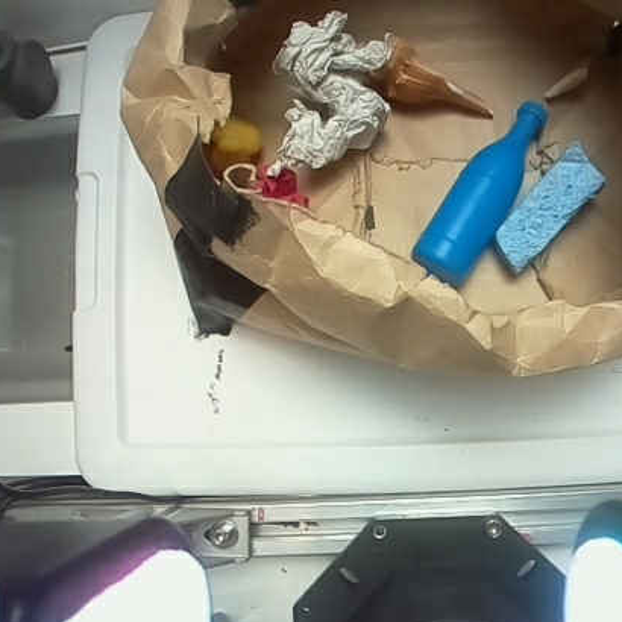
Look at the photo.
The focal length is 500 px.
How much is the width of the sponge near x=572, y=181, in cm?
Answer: 2.6 centimetres.
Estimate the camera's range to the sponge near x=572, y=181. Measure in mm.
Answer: 269 millimetres.
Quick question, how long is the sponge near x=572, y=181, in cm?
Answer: 7.0 centimetres.
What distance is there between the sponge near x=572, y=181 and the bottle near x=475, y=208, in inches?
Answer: 2.3 inches.
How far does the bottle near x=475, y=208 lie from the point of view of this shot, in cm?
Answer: 26.4 centimetres.
